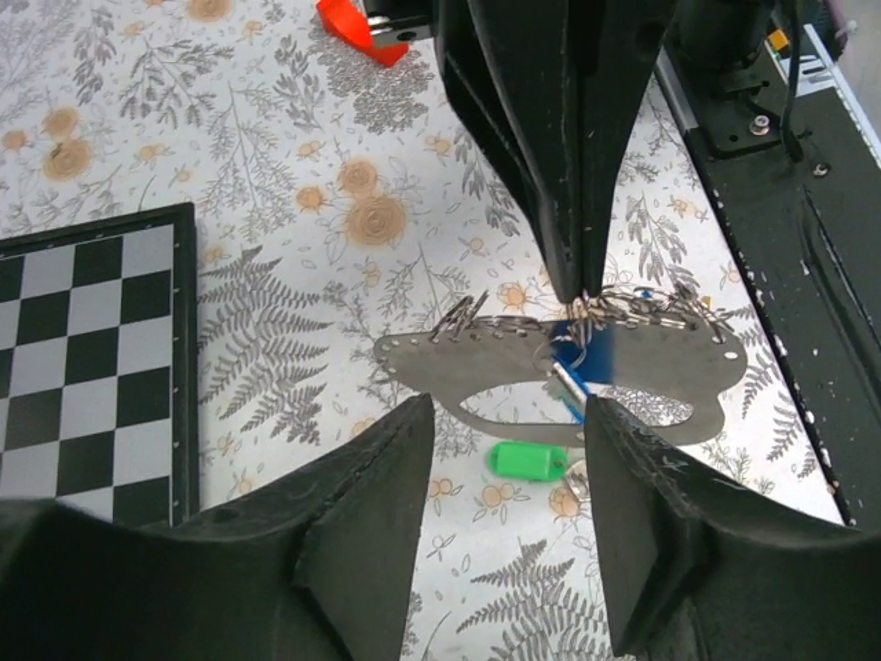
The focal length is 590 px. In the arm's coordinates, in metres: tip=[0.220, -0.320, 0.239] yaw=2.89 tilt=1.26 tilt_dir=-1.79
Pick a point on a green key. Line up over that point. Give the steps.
Green key: pixel (532, 462)
Where the gripper would land: (537, 509)
Offset right in the image: about -0.003 m
Offset up in the image: about 0.027 m
Image right, in the arm's axes = (cos(yaw), sin(yaw)) = (cos(2.89), sin(2.89)) = (-0.969, 0.249)
Image up, in the arm's axes = (-sin(yaw), cos(yaw)) = (-0.249, -0.969)
Move = offset right * image right + offset up * image up = -0.003 * (-0.969, 0.249) + 0.027 * (-0.249, -0.969) = (-0.004, -0.027) m
Goal = tip + move = (0.220, -0.320) + (-0.004, -0.027) = (0.216, -0.347) m
Length of the move = sqrt((-0.004)^2 + (-0.027)^2) = 0.027 m
Already lined up (within 0.02 m)? 0.027 >= 0.02, so no
